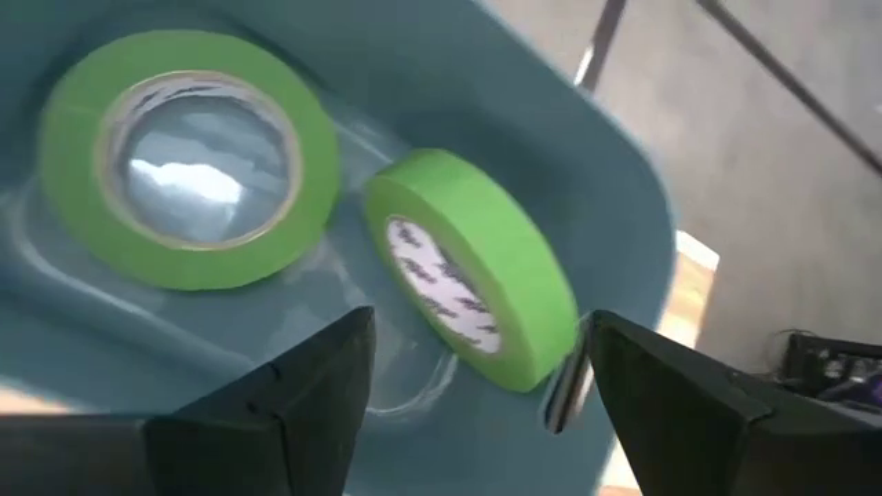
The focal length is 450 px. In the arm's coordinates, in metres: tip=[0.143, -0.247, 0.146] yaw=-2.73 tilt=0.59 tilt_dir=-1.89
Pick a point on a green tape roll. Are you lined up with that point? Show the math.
Green tape roll: at (466, 254)
Spot straight below the gripper: (350, 299)
Offset right in the image ~ 0.019 m
Offset up in the image ~ 0.021 m
Image right, in the arm's axes = (cos(yaw), sin(yaw)) = (cos(-2.73), sin(-2.73)) = (-0.916, -0.400)
Image up, in the arm's axes = (-sin(yaw), cos(yaw)) = (0.400, -0.916)
Move = offset right * image right + offset up * image up = 0.019 * (-0.916, -0.400) + 0.021 * (0.400, -0.916) = (-0.009, -0.027) m
New position = tip + move = (0.143, -0.247) + (-0.009, -0.027) = (0.134, -0.274) m
Distance to move = sqrt((-0.009)**2 + (-0.027)**2) = 0.028 m
Lined up (within 0.02 m)? 0.028 >= 0.02, so no
